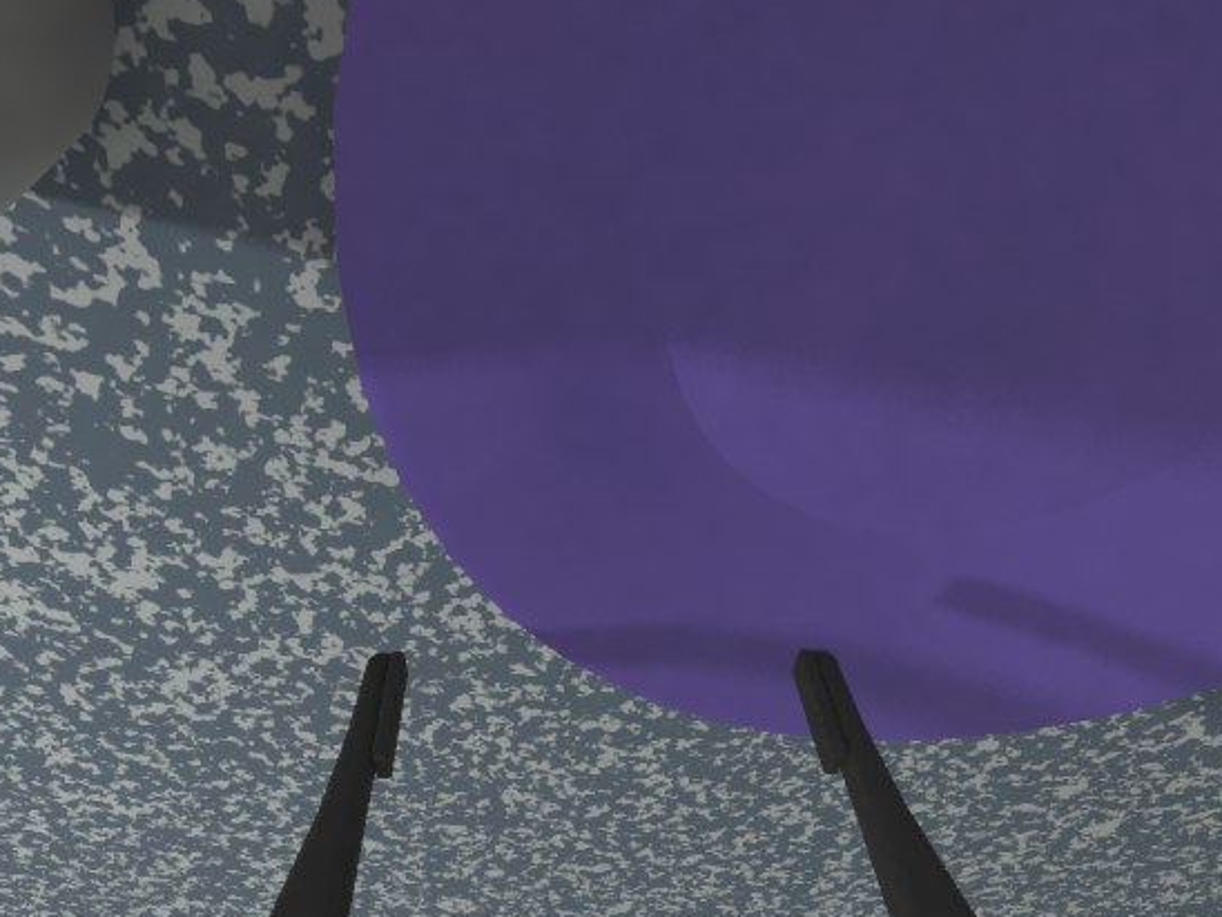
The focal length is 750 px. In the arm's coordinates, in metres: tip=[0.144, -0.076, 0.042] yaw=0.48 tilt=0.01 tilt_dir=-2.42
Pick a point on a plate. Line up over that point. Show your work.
Plate: pixel (828, 313)
Going straight down, the gripper lands at: (597, 600)
Offset right in the picture ≈ 0.032 m
Offset up in the picture ≈ 0.048 m
Picture right, in the arm's axes = (cos(yaw), sin(yaw)) = (cos(0.48), sin(0.48)) = (0.887, 0.462)
Picture up, in the arm's axes = (-sin(yaw), cos(yaw)) = (-0.462, 0.887)
Move = offset right × picture right + offset up × picture up = 0.032 × (0.887, 0.462) + 0.048 × (-0.462, 0.887) = (0.006, 0.057) m
Goal = tip + move = (0.144, -0.076) + (0.006, 0.057) = (0.150, -0.019) m
Length of the move = √(0.006² + 0.057²) = 0.057 m
Lined up before moving (within 0.02 m)? 0.057 ≥ 0.02, so no
